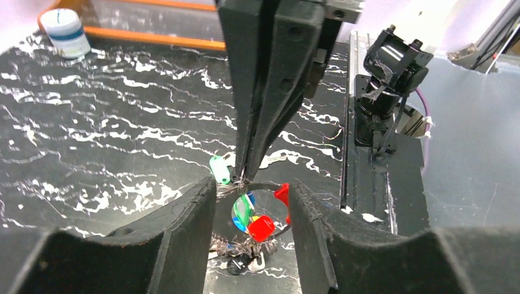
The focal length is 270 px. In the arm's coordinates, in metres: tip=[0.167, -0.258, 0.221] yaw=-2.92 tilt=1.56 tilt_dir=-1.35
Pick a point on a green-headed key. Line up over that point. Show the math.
Green-headed key: pixel (219, 169)
Going straight down, the gripper lands at: (238, 276)
Gap right in the picture ≈ -0.033 m
Gap up in the picture ≈ 0.145 m
Picture right, in the arm's axes = (cos(yaw), sin(yaw)) = (cos(-2.92), sin(-2.92)) = (-0.976, -0.220)
Picture up, in the arm's axes = (-sin(yaw), cos(yaw)) = (0.220, -0.976)
Move = gap right × picture right + gap up × picture up = -0.033 × (-0.976, -0.220) + 0.145 × (0.220, -0.976) = (0.064, -0.134) m
New position = tip + move = (0.167, -0.258) + (0.064, -0.134) = (0.231, -0.392) m
Length of the move = √(0.064² + (-0.134)²) = 0.148 m
Already lined up (within 0.02 m)? 0.148 ≥ 0.02, so no
